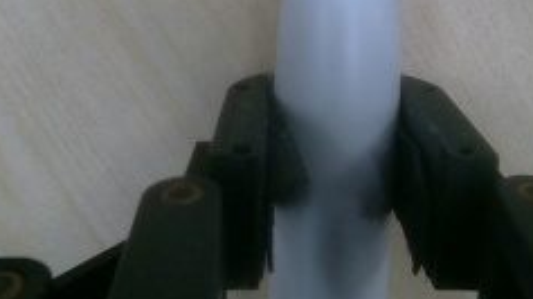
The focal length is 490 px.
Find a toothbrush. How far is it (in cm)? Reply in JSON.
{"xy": [340, 32], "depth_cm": 7.5}
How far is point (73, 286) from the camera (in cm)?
6.2
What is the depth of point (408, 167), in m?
0.081
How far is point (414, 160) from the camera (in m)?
0.079
